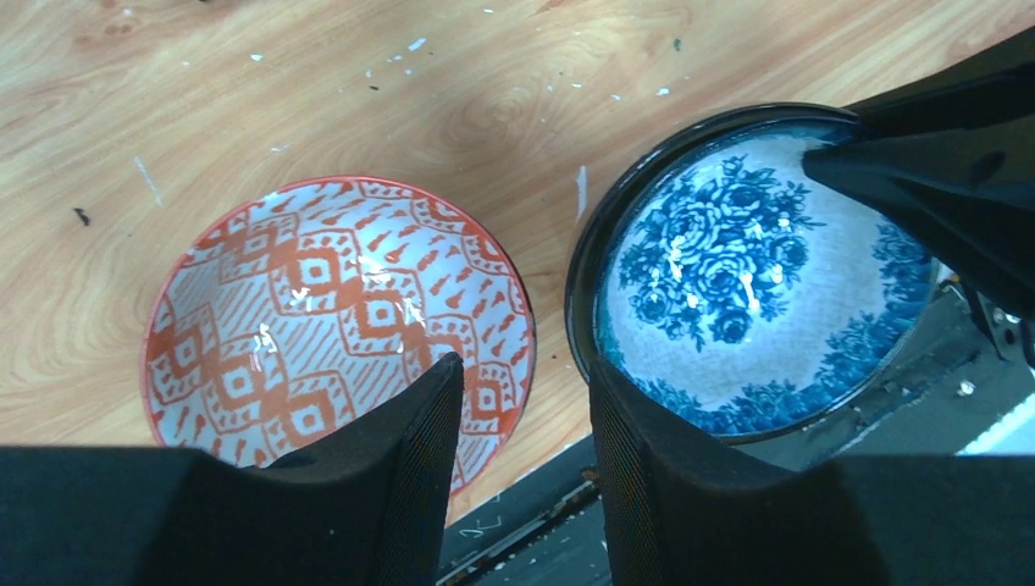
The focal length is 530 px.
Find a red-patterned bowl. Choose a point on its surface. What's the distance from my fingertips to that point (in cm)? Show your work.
Where the fingertips would meet: pixel (524, 364), depth: about 14.9 cm
Red-patterned bowl: pixel (347, 280), depth: about 20.4 cm
Ahead = object depth - fingertip depth = 20.4 - 14.9 = 5.5 cm
Right of the fingertips: about -6.9 cm
Down from the fingertips: about -2.6 cm
Straight-line distance = sqrt(ahead^2 + right^2 + down^2) = sqrt(5.5^2 + (-6.9)^2 + (-2.6)^2) = 9.2 cm
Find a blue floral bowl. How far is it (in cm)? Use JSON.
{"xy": [763, 286], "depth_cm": 21.6}
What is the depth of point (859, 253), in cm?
19.4
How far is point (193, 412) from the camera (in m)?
0.160
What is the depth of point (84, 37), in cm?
21.5
